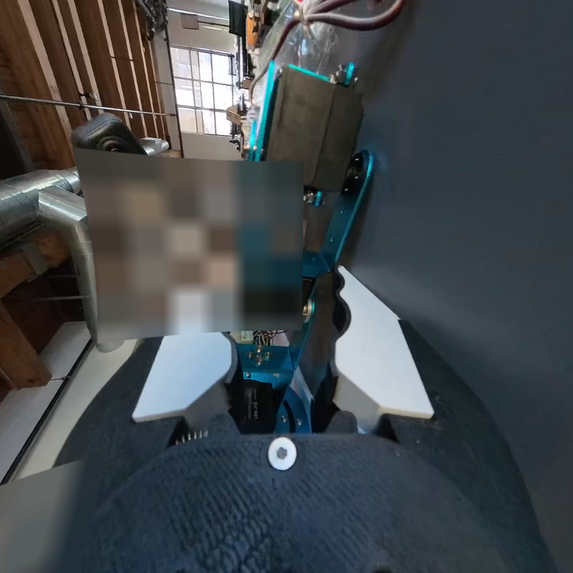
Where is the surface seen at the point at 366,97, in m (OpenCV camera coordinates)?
(0.039, -0.091, 0.116)

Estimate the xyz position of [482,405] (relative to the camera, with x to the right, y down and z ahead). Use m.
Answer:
(0.051, 0.031, 0.063)

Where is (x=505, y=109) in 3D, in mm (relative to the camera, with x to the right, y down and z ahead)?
(53, -43, 59)

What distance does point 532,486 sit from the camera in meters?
0.056

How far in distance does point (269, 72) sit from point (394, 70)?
0.050m

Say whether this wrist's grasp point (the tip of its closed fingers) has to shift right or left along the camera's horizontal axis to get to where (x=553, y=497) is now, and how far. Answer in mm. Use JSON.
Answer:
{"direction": "right", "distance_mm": 60}

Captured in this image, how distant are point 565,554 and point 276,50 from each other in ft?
0.787

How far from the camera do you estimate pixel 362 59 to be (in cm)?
11.9

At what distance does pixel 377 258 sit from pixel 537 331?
0.064 metres

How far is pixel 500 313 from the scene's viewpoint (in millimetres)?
61

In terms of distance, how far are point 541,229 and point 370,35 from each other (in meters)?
0.121

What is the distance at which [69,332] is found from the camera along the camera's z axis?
10.627ft

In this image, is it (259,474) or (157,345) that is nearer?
(259,474)

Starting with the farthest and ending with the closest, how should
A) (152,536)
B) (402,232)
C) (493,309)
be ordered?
(402,232)
(493,309)
(152,536)

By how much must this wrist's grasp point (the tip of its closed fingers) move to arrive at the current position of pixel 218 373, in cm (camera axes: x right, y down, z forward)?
(-1.8, 3.9, -8.2)

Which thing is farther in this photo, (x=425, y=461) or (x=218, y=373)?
(x=218, y=373)

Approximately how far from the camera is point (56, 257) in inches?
91.54

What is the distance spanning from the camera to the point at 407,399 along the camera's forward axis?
6.4cm

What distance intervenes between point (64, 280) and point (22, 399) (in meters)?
1.351

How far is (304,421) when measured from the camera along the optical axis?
0.747 ft

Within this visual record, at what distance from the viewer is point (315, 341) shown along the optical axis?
7.97 inches

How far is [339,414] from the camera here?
0.061m

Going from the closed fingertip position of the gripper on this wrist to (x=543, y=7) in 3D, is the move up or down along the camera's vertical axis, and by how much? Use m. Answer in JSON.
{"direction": "up", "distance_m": 0.046}

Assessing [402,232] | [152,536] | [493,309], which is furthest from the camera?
[402,232]

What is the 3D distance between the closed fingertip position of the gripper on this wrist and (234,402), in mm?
92

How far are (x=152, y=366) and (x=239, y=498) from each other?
0.152 ft

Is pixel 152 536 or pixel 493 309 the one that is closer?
pixel 152 536
